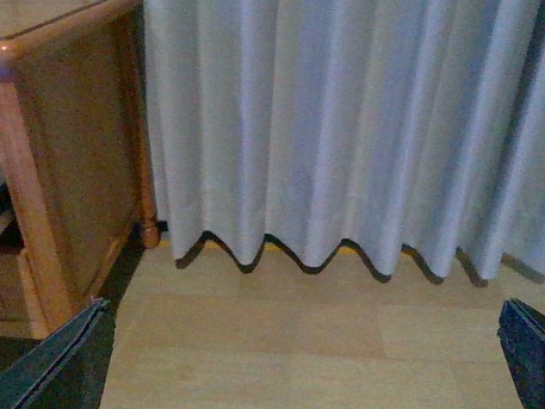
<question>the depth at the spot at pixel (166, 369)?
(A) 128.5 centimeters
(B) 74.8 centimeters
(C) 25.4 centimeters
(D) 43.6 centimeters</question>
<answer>(B) 74.8 centimeters</answer>
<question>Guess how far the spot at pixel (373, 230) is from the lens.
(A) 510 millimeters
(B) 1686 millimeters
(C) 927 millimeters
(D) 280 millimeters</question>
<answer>(C) 927 millimeters</answer>
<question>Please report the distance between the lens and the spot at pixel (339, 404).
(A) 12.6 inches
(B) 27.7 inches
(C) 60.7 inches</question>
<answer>(B) 27.7 inches</answer>
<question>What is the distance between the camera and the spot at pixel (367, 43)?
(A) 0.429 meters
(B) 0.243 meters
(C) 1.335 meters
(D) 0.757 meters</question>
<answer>(D) 0.757 meters</answer>
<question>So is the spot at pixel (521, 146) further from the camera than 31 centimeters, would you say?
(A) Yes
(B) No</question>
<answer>(A) Yes</answer>
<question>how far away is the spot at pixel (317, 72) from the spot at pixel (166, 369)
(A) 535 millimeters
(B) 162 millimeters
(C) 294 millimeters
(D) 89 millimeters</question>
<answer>(A) 535 millimeters</answer>
